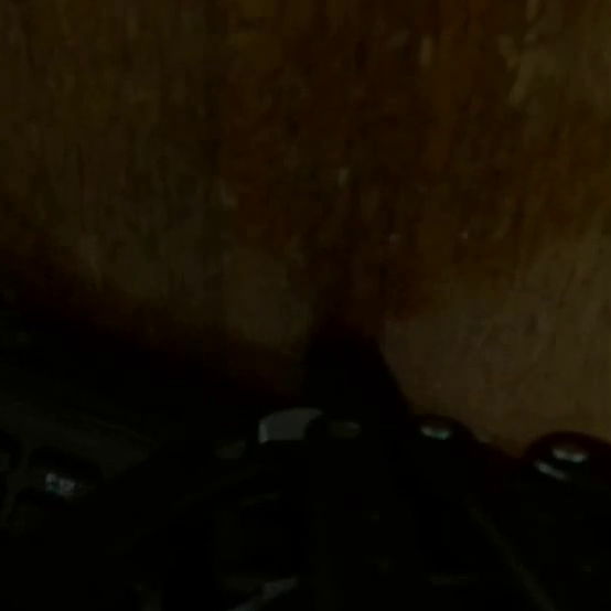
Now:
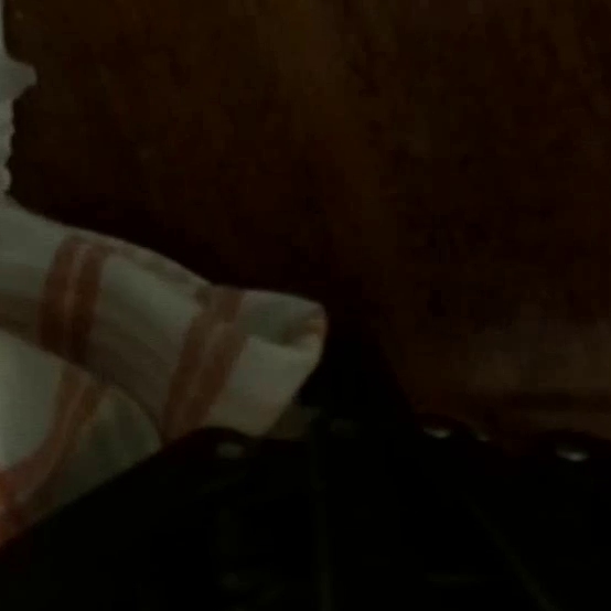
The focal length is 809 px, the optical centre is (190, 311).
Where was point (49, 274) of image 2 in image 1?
out of view
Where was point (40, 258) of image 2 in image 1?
out of view
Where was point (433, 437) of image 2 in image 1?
on the gripper
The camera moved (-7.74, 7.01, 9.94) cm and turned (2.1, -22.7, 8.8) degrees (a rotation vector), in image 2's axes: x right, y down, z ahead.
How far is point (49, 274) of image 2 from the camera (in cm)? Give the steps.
Same point in image 1: out of view, so can't triangulate
Depth: about 14.6 cm
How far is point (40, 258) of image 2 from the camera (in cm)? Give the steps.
Same point in image 1: out of view, so can't triangulate
Depth: about 14.6 cm
